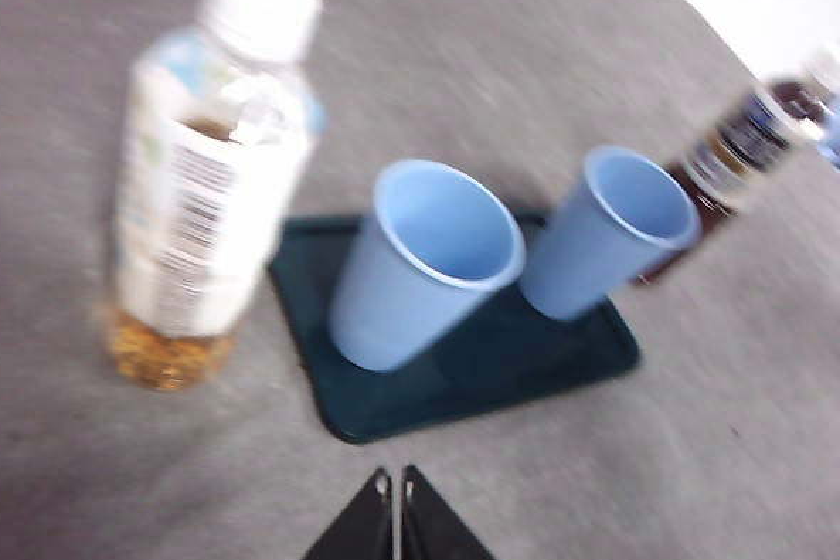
How far from the camera would you say the bottle seen at (224,122) is, in millimeters? Just the number.

212

Which way is the bottle seen at (224,122), left or right of the gripper jaws?

left

Is the fingertip distance to the dark tray seen at (507,356) shorter than 400 millimetres?

yes

Give the up/down error between the gripper's forward axis and the bottle seen at (224,122), measured in the wrist camera view. In millimeters, please. Just the number. Count up as positive.

62

Is the pointing axis of your fingers within 10 millimetres of the blue cup seen at (438,245)?

no

